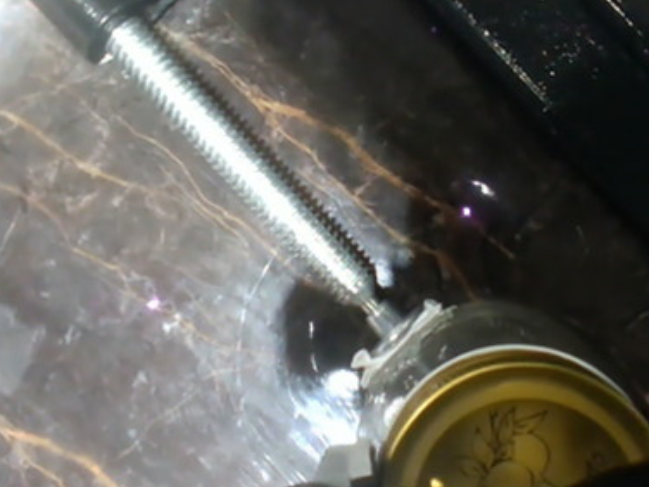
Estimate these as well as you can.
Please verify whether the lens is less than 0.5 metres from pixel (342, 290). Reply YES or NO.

YES

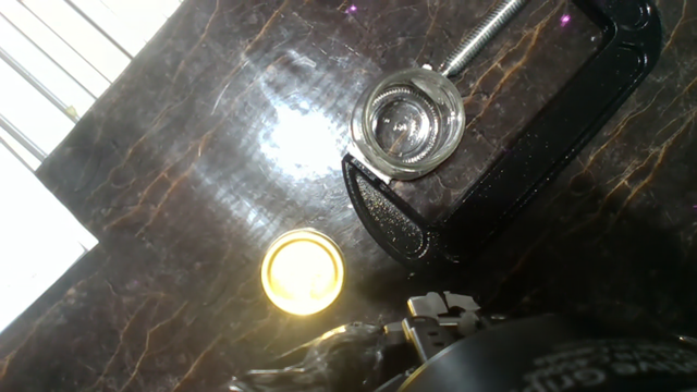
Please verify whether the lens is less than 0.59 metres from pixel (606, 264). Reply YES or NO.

YES

